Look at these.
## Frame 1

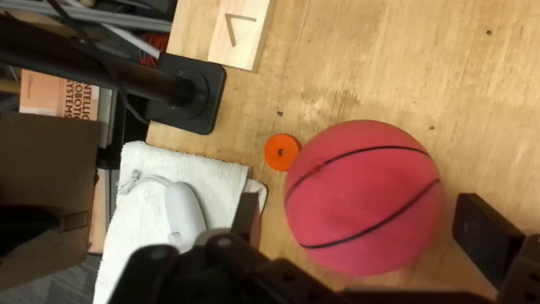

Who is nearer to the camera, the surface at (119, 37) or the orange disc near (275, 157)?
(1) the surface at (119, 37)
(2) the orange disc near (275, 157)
(2) the orange disc near (275, 157)
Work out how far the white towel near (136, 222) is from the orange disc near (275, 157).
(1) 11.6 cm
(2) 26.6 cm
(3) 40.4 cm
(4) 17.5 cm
(4) 17.5 cm
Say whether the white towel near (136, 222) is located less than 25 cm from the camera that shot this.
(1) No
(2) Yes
(1) No
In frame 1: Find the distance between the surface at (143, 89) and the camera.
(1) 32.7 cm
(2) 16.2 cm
(1) 32.7 cm
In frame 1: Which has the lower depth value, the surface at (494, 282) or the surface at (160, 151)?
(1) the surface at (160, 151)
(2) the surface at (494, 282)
(2) the surface at (494, 282)
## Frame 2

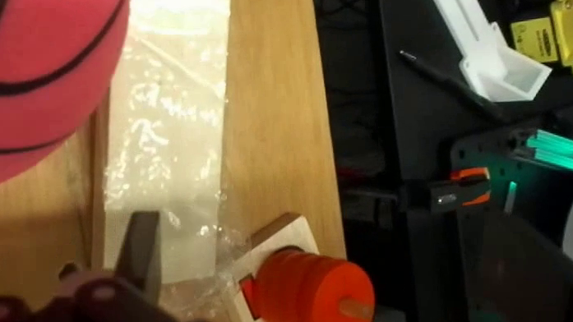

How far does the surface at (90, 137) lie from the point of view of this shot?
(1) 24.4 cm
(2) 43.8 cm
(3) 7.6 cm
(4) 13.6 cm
(1) 24.4 cm
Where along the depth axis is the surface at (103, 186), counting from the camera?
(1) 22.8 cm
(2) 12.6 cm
(1) 22.8 cm
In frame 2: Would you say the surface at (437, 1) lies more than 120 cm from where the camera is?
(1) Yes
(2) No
(2) No
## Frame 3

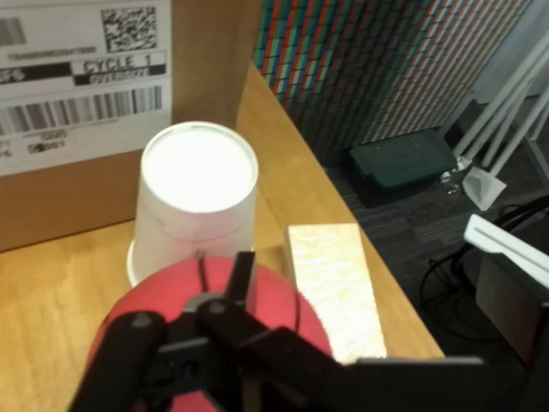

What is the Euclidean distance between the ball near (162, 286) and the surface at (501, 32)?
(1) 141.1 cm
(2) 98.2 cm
(1) 141.1 cm
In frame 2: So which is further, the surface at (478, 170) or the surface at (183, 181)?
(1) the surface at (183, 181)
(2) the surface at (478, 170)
(2) the surface at (478, 170)
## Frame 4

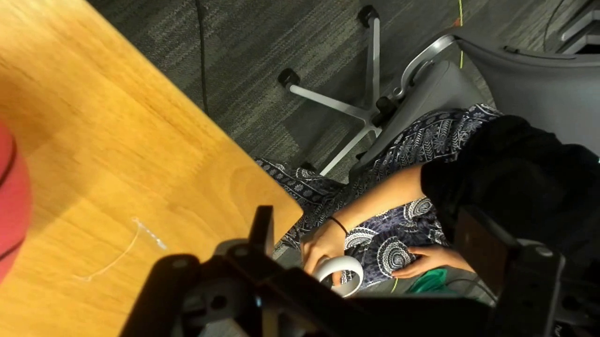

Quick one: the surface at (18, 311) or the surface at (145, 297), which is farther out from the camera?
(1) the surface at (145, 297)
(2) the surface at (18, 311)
(2) the surface at (18, 311)
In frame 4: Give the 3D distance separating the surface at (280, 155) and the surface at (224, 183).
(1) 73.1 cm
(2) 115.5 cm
(2) 115.5 cm
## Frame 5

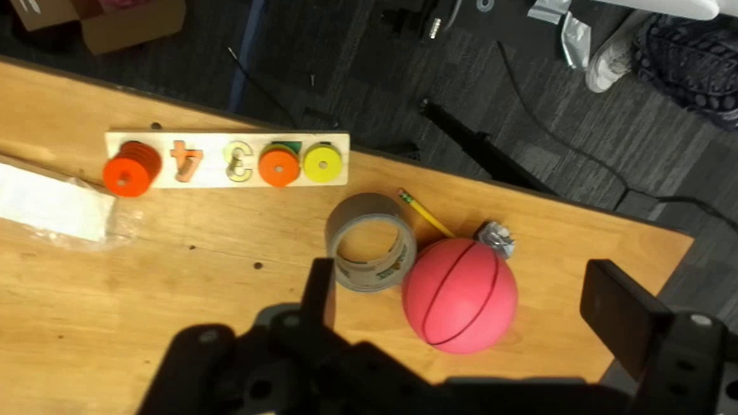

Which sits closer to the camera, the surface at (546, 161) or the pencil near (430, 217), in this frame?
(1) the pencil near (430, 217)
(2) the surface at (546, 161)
(1) the pencil near (430, 217)
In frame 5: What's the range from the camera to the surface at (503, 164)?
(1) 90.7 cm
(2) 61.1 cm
(1) 90.7 cm
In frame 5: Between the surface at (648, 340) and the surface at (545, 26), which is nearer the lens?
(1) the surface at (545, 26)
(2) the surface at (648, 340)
(2) the surface at (648, 340)
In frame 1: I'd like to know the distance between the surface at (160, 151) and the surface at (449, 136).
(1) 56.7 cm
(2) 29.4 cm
(2) 29.4 cm
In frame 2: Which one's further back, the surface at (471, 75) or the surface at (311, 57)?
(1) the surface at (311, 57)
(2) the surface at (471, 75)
(2) the surface at (471, 75)
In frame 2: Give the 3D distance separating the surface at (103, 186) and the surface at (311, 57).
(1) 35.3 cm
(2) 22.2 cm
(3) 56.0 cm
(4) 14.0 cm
(4) 14.0 cm
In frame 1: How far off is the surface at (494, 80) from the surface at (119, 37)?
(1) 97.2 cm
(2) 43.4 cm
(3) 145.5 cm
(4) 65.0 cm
(3) 145.5 cm
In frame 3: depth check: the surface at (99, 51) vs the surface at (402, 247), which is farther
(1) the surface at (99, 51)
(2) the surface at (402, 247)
(2) the surface at (402, 247)
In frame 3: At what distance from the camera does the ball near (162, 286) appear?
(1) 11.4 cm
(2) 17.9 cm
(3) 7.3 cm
(2) 17.9 cm
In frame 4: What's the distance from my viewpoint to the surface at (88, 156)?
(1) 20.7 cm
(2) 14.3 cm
(1) 20.7 cm
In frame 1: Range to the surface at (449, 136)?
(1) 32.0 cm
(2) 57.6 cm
(1) 32.0 cm
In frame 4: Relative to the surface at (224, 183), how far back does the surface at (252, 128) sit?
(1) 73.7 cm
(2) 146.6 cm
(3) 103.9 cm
(3) 103.9 cm
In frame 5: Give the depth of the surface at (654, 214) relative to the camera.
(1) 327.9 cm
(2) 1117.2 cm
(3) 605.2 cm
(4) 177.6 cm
(4) 177.6 cm
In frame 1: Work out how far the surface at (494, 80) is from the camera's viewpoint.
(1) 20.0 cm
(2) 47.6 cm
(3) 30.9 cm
(3) 30.9 cm
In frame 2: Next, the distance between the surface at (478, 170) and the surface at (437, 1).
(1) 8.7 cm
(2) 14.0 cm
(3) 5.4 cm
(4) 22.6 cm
(2) 14.0 cm
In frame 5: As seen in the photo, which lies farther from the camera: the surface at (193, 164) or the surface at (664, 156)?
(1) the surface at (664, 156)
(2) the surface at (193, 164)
(1) the surface at (664, 156)
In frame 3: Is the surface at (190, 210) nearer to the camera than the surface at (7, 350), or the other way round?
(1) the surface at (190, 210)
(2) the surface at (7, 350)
(1) the surface at (190, 210)
